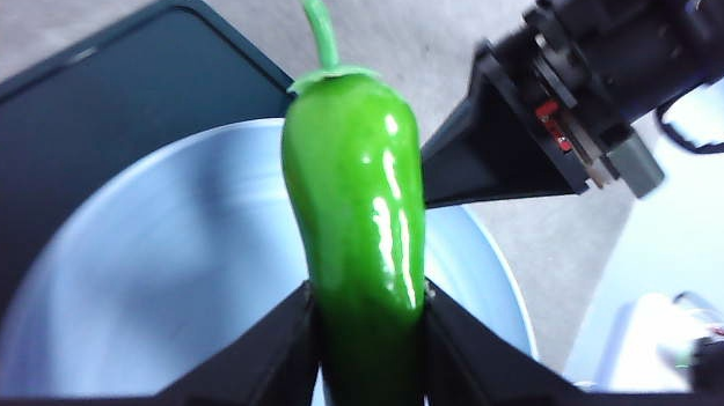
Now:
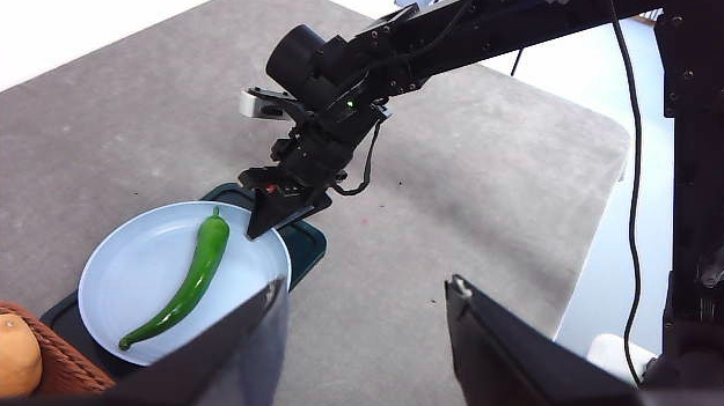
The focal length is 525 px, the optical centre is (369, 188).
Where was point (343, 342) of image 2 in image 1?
hidden
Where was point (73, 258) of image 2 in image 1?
out of view
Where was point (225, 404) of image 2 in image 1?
on the gripper
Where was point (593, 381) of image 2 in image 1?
on the gripper
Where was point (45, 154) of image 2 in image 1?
out of view
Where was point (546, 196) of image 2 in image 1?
hidden
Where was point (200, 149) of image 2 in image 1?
out of view
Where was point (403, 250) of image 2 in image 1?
hidden
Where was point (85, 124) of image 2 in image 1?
out of view
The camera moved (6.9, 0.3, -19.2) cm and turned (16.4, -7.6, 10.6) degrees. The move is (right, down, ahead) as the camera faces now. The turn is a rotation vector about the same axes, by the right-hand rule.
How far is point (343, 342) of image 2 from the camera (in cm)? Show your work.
In image 1: hidden, so can't triangulate
Estimated depth ≈ 52.7 cm
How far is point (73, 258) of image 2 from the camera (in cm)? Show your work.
In image 1: out of view, so can't triangulate
Estimated depth ≈ 55.4 cm
